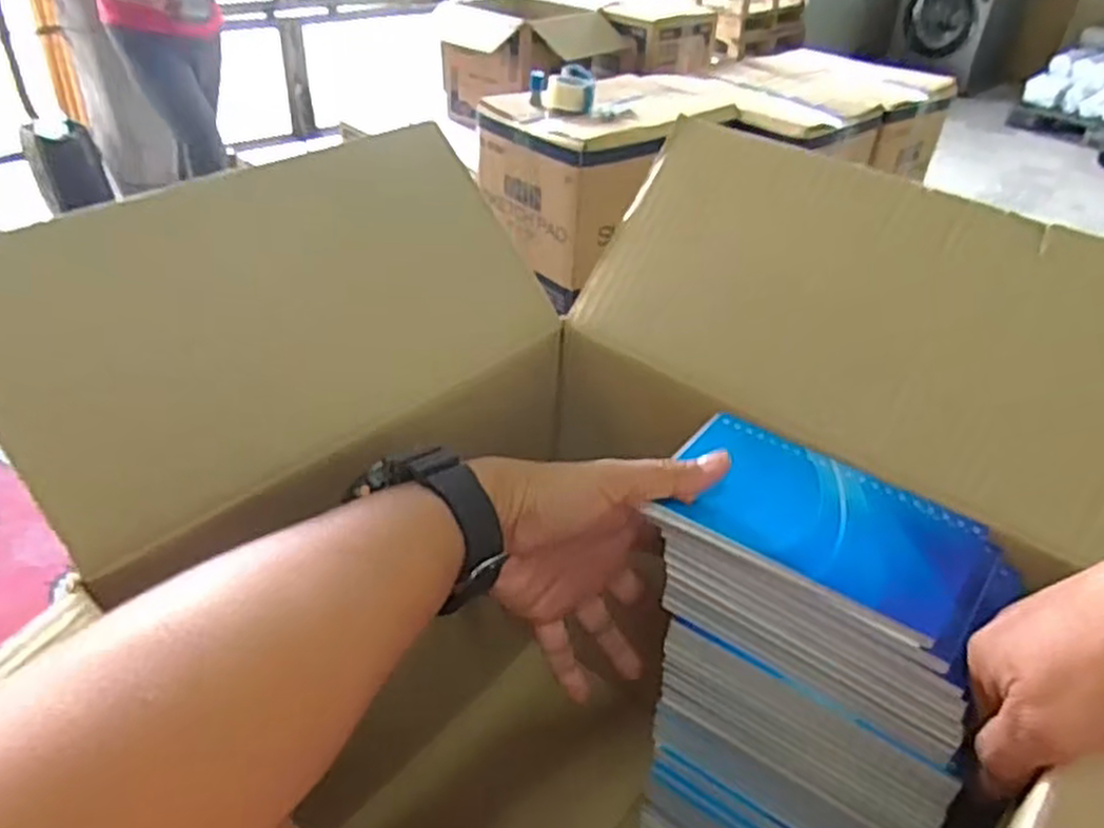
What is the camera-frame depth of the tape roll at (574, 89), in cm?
166.4
